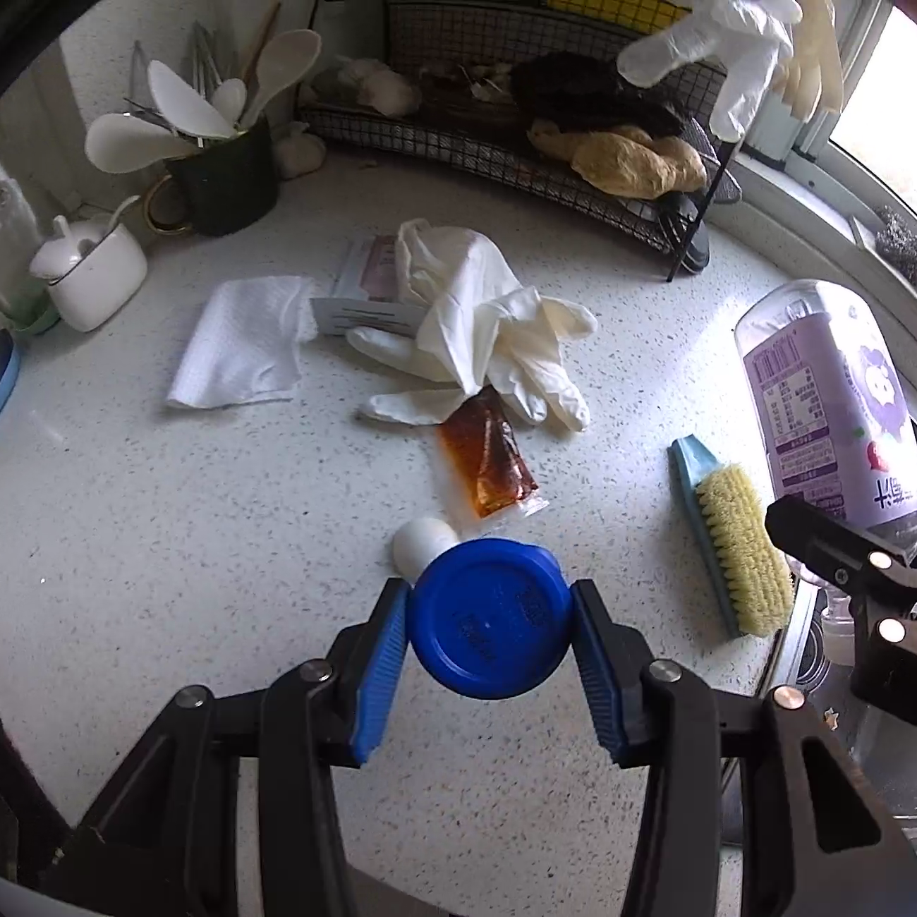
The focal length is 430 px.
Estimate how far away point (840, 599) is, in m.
0.091
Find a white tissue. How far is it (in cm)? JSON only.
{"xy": [240, 346], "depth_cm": 21.5}
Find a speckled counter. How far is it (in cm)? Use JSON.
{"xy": [125, 528], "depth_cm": 17.7}
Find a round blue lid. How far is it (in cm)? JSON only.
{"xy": [489, 616], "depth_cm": 10.3}
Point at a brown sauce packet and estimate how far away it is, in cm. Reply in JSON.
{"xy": [491, 461], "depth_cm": 20.9}
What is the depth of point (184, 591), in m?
0.171
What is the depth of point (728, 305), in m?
0.282
